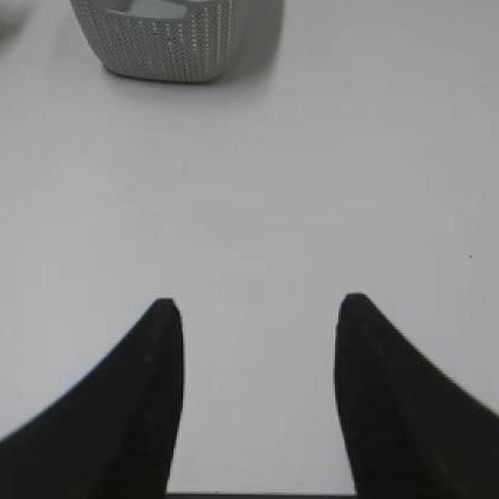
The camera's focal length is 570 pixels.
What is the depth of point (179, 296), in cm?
38.2
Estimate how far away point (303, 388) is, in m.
0.35
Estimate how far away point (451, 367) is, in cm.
35.8
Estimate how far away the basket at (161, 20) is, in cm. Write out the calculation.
True size ≈ 13.5 cm
Edge pixels: (79, 21), (245, 21)
Size in pixels = 245 - 79 = 166 px
Depth = focal length * true size / size in pixels = 570 * 13.5 / 166 = 46.4 cm
